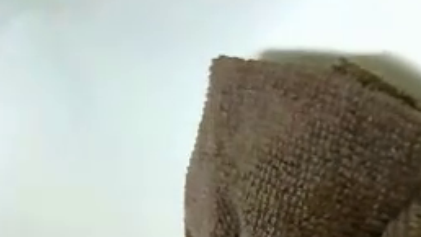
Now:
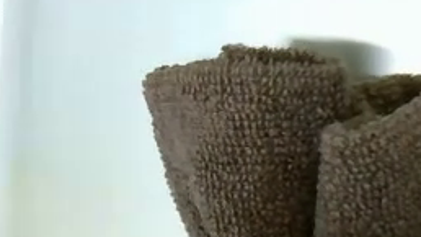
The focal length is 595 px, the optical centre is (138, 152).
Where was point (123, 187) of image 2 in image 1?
out of view
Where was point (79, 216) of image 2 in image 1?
out of view
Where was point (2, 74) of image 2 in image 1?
out of view
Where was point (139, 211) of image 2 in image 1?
out of view
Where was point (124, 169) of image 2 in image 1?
out of view
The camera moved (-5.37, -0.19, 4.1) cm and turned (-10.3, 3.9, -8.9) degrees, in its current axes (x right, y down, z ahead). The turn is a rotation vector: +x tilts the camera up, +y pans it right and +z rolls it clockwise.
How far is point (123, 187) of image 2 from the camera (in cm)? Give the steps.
Match in image 1: out of view, so can't triangulate
Depth by eye ≈ 18.2 cm
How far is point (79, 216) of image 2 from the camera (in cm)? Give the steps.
Match in image 1: out of view, so can't triangulate
Depth by eye ≈ 19.4 cm
